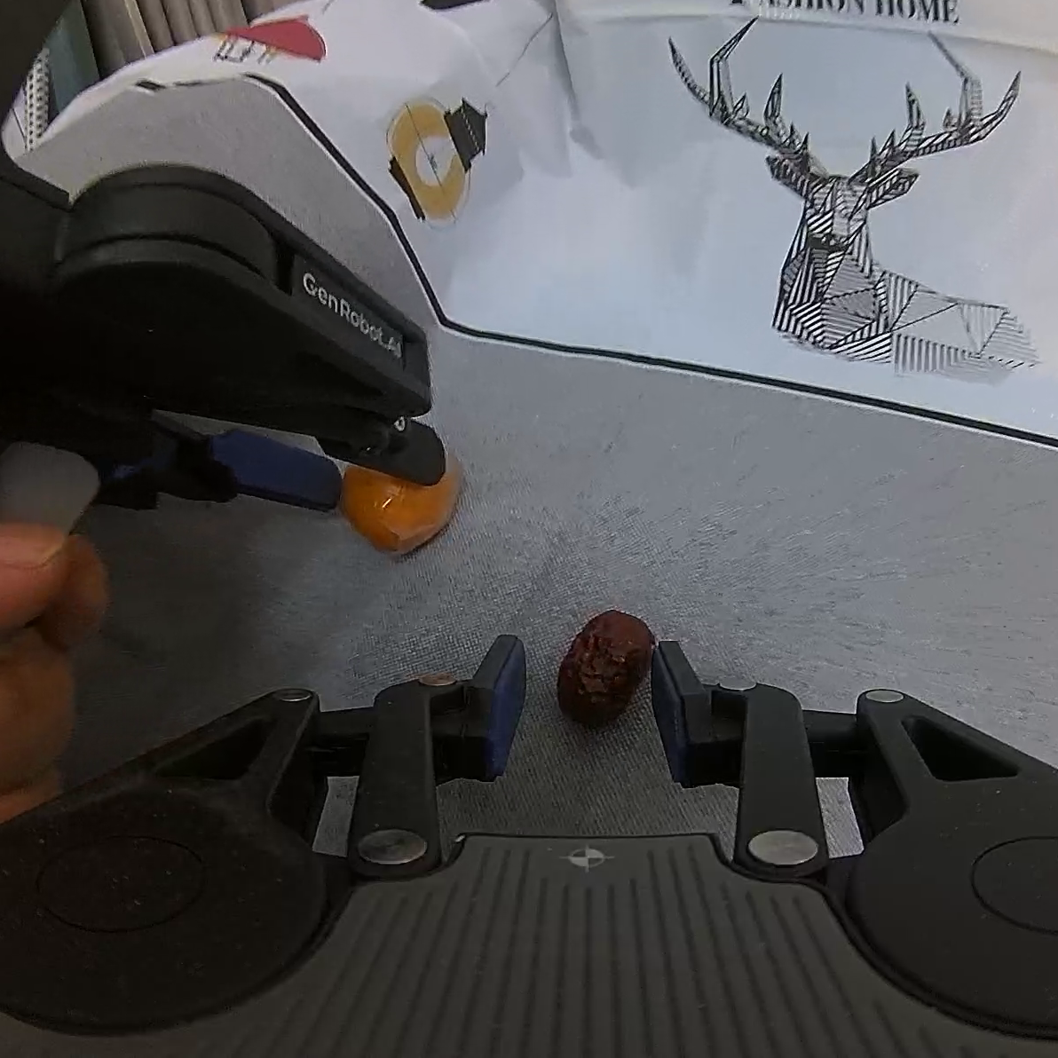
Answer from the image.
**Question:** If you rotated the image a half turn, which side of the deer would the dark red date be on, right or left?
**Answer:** Right.

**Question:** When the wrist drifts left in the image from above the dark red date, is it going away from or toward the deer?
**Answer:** Away from.

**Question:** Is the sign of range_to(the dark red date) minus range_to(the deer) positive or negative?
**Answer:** Negative.

